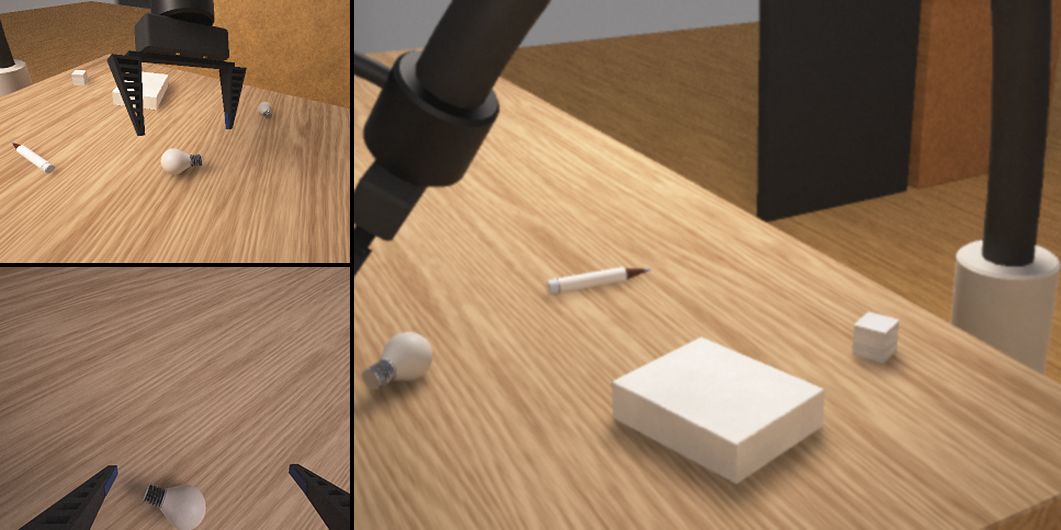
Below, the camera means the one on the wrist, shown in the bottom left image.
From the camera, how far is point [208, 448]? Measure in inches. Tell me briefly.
8.9 inches.
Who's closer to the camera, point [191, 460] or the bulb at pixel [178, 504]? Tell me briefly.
The nearer one is the bulb at pixel [178, 504].
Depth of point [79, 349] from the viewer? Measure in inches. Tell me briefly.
About 9.5 inches from the camera.
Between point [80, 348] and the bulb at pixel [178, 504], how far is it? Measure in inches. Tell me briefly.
Roughly 7.6 inches in a straight line.
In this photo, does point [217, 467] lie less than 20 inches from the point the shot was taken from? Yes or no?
yes
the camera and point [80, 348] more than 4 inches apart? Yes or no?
yes
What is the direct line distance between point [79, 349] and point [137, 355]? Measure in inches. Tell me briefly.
Somewhere around 2.5 inches.
